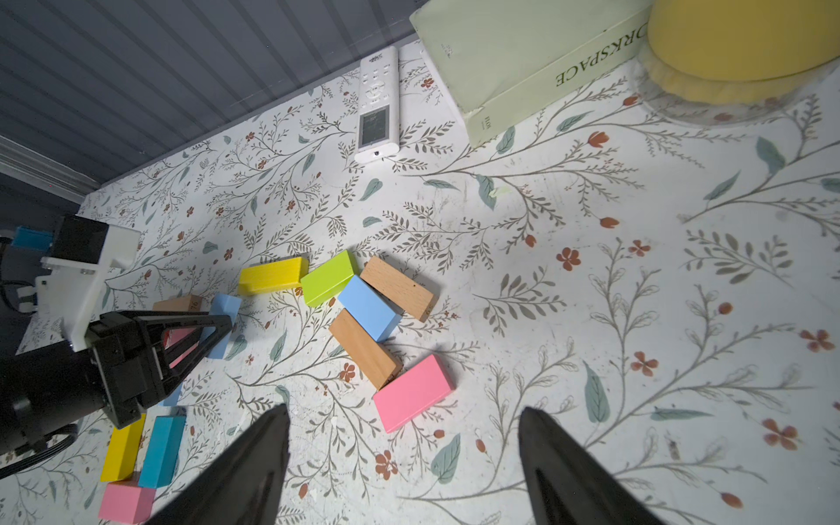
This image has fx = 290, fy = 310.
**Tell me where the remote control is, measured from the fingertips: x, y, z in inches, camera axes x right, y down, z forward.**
[-1.4, -7.1, 9.5]

